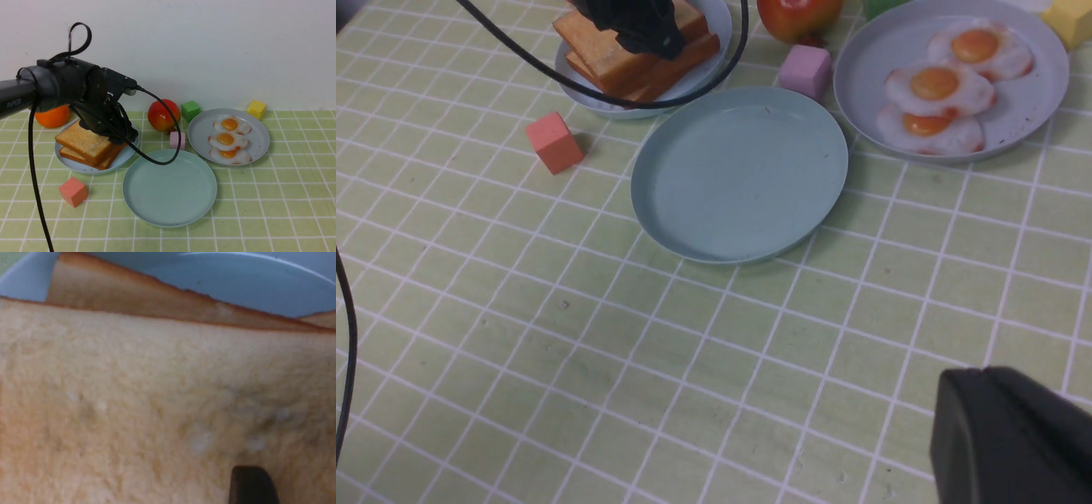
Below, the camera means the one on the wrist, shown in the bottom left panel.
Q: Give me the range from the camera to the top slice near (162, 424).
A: 4.8 in
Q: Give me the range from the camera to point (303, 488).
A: 4.8 in
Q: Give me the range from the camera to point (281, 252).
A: 6.0 in
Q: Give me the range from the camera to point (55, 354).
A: 4.8 in
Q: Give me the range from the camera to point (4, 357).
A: 4.9 in
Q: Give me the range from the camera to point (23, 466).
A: 4.8 in
